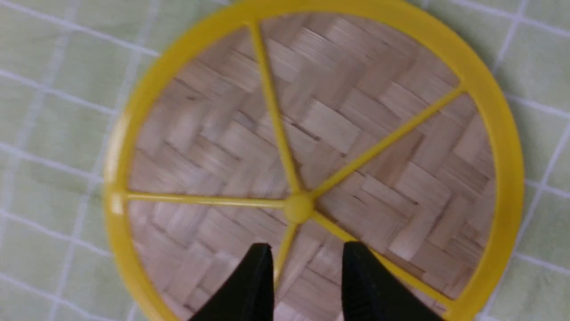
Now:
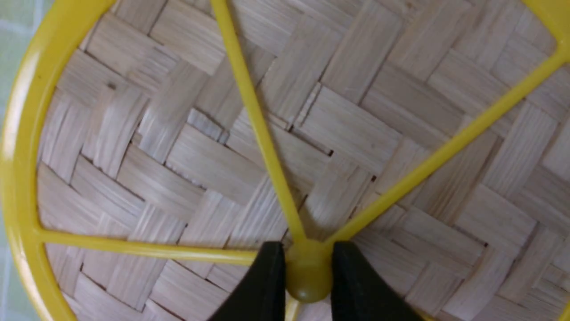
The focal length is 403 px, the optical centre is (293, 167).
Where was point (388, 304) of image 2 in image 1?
on the gripper
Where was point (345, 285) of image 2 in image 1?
on the gripper
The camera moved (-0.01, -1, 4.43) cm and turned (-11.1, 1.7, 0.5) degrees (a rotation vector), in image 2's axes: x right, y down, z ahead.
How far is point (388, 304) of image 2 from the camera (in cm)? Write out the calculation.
Match in image 1: it moves with the camera, so can't triangulate
Estimated depth ≈ 8.2 cm
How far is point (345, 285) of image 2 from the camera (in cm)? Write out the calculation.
Match in image 1: it moves with the camera, so can't triangulate
Estimated depth ≈ 9.3 cm
